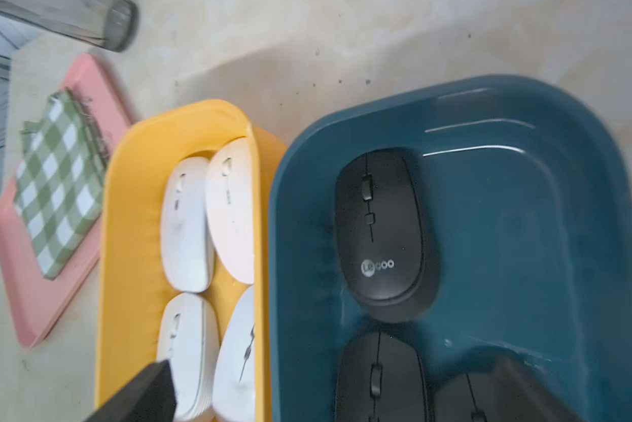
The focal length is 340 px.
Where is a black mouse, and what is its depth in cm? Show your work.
Pixel: (383, 230)
Opposite edges: (338, 250), (429, 225)
Apparent size = sqrt((429 - 338)^2 + (250 - 225)^2) = 94 px
Physical size: about 5.4 cm
Depth = focal length * physical size / apparent size = 340 * 5.4 / 94 = 19.5 cm
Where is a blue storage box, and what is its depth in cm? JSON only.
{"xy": [521, 182], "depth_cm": 18.7}
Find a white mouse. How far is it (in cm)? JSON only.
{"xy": [186, 243], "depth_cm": 26.8}
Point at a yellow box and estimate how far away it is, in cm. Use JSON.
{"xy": [194, 129], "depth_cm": 25.6}
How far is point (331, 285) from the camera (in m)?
0.22
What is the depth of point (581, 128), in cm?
13.1
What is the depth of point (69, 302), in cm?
38.9
